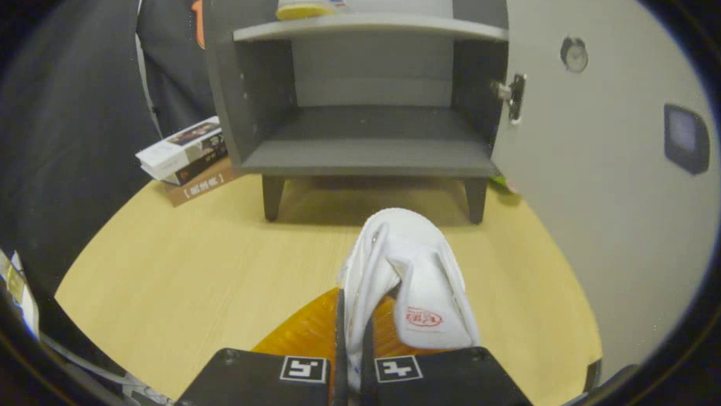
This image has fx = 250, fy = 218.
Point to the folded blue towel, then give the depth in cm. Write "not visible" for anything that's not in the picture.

not visible

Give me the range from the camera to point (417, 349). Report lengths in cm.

8.1 centimetres

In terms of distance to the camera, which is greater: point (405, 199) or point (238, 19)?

point (405, 199)

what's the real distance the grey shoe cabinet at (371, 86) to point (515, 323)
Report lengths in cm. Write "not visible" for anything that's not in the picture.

53.1 centimetres

